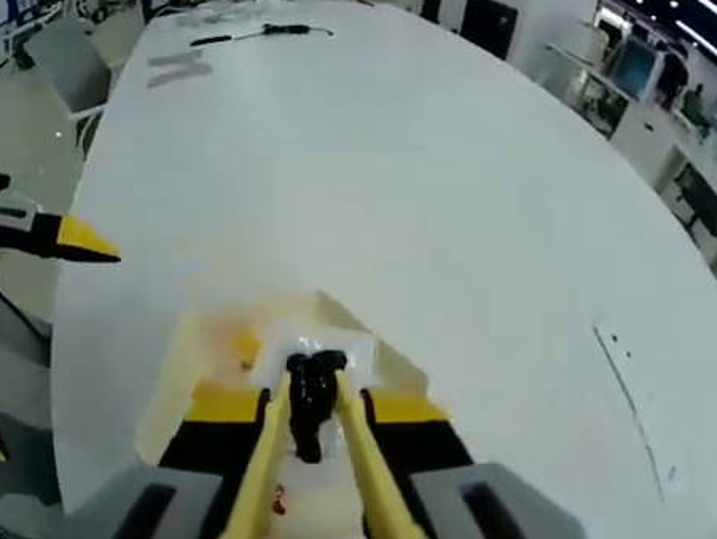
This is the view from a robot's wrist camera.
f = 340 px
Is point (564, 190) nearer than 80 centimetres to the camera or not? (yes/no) yes
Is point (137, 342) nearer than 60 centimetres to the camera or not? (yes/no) yes
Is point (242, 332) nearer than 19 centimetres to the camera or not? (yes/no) no
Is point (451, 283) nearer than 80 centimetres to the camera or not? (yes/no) yes
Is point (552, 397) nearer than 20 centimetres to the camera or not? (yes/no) no
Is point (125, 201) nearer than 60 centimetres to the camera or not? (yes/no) yes
